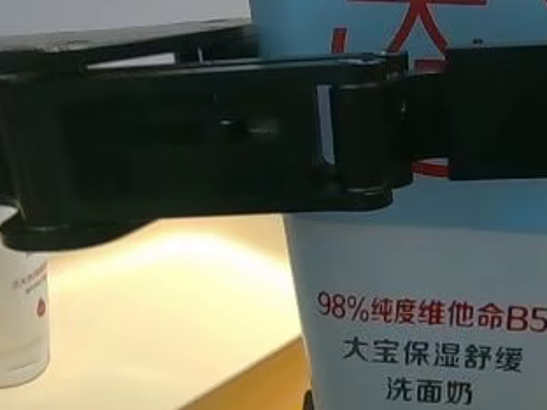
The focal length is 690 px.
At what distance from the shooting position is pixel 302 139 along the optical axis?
9.1 cm

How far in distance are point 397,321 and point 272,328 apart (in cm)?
39.6

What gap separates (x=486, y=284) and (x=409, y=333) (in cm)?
1.7

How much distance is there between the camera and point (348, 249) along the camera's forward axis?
4.54 inches

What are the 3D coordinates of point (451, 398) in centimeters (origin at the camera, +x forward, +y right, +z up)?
(12.1, 3.3, -3.6)

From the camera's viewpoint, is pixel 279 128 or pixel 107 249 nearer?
pixel 279 128

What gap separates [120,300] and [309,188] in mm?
452

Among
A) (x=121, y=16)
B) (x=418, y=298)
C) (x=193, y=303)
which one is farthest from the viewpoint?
(x=121, y=16)

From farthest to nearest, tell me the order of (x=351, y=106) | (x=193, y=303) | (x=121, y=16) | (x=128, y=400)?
(x=121, y=16)
(x=193, y=303)
(x=128, y=400)
(x=351, y=106)

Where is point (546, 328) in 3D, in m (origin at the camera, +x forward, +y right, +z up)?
(0.113, 0.047, -0.021)

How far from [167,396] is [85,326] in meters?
0.10

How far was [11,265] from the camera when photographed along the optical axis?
385 millimetres

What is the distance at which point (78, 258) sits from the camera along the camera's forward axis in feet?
1.82

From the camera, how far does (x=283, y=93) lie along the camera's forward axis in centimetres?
8.9

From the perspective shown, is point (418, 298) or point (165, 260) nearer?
point (418, 298)

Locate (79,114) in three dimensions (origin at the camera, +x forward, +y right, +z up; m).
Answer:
(0.095, -0.024, 0.011)

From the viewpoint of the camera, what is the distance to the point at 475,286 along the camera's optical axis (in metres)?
0.11

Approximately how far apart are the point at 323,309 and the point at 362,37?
0.05 m

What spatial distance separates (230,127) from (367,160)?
0.02 m

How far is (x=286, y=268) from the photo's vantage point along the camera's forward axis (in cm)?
58.9

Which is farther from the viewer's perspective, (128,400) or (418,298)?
(128,400)

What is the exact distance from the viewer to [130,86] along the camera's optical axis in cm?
9.3

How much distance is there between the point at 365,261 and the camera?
0.12 meters
